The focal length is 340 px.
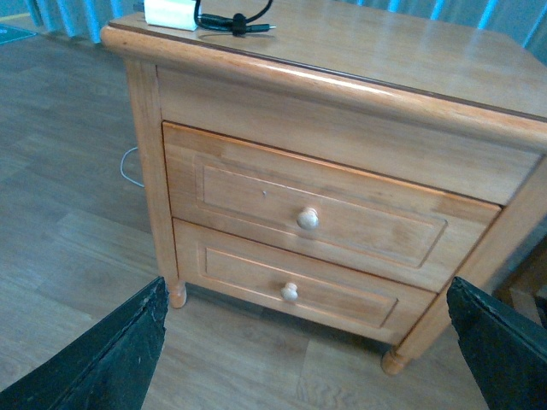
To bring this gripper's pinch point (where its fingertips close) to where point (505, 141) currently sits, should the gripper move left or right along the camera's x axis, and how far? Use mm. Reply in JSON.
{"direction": "right", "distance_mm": 190}

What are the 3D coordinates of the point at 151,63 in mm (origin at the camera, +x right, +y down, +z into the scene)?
(-121, -144, 334)

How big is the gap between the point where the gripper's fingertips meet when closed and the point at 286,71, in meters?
0.248

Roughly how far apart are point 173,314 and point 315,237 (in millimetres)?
367

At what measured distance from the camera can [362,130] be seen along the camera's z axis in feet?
1.061

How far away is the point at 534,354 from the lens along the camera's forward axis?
2.77 inches

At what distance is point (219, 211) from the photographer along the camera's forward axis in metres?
0.444

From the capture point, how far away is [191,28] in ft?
1.081

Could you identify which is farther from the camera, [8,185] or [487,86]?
[8,185]

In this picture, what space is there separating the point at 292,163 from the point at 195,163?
11.9cm

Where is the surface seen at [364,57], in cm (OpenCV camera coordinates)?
(9.2, -15.4, 34.3)

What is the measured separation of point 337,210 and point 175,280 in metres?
0.331

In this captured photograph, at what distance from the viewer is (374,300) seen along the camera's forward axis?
1.553ft

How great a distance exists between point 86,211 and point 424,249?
764mm

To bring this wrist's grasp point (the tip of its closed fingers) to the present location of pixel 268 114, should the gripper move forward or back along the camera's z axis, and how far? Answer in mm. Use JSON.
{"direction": "forward", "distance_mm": 240}

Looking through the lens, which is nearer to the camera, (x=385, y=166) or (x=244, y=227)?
(x=385, y=166)

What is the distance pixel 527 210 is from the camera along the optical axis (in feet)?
1.087

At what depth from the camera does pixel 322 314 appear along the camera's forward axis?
0.530m

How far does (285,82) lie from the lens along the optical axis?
1.000 feet

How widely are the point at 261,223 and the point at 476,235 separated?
0.245 meters

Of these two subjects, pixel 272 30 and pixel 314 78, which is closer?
pixel 314 78

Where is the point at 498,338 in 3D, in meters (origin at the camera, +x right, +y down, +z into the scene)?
(0.053, 0.031, 0.079)

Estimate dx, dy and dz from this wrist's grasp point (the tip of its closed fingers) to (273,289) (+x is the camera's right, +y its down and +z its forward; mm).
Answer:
(-8, 100, 421)

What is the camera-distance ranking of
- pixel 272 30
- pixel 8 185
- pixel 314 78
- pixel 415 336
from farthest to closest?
pixel 8 185 > pixel 415 336 > pixel 272 30 > pixel 314 78

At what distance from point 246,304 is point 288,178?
38.0 centimetres

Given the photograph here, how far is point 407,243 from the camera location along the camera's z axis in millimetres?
393

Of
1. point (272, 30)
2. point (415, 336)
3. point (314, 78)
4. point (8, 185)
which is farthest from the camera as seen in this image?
point (8, 185)
